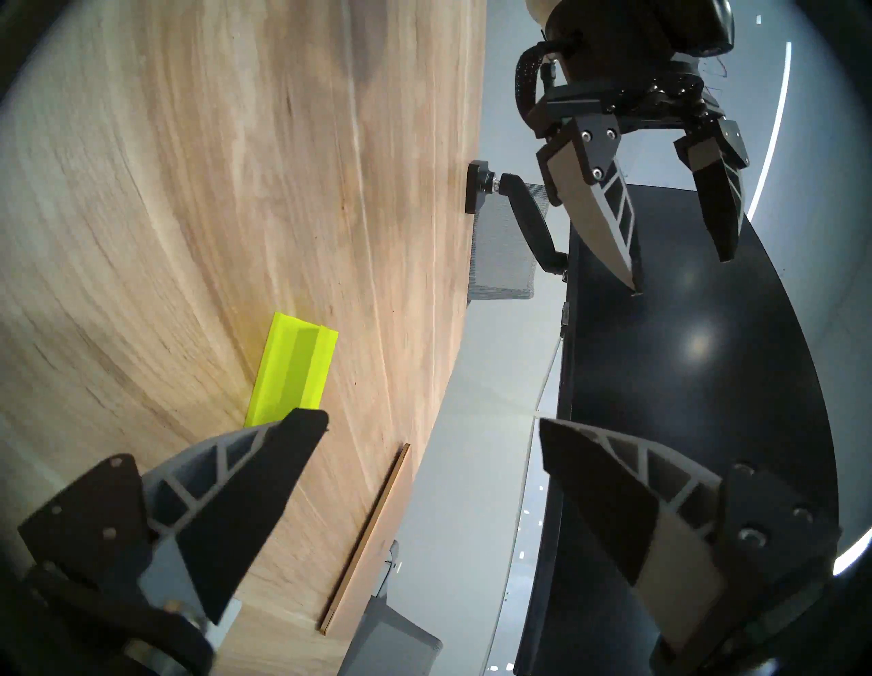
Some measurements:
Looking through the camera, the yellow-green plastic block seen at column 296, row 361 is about 21.3 centimetres away.
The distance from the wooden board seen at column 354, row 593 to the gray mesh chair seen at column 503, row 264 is 112.1 centimetres.
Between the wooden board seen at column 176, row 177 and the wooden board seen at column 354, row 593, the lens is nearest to the wooden board seen at column 176, row 177.
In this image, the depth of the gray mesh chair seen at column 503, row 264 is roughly 126.8 centimetres.
